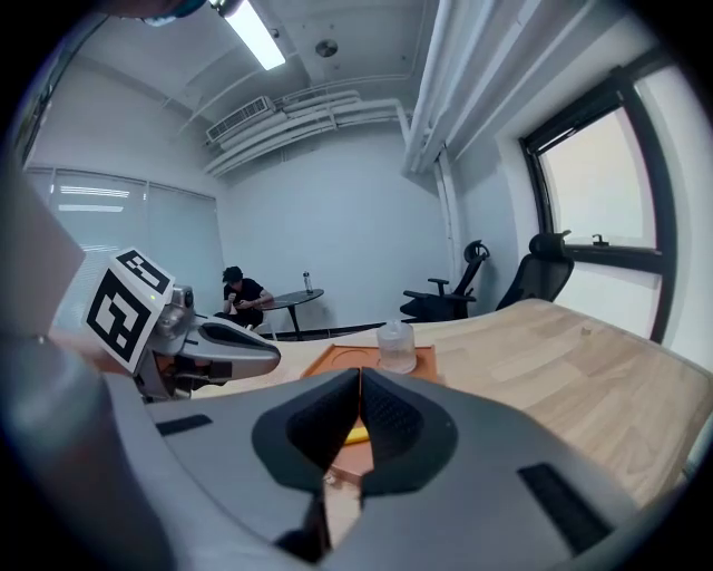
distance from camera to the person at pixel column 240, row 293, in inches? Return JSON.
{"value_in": 67.2}
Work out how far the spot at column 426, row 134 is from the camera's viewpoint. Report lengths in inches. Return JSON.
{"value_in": 52.2}
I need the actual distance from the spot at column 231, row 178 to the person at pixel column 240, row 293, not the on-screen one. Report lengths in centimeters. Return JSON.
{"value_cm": 196.5}
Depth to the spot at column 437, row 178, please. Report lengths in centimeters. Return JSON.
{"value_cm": 156.5}
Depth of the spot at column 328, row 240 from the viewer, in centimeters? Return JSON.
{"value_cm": 209.9}
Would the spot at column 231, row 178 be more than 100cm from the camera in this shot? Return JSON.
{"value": true}
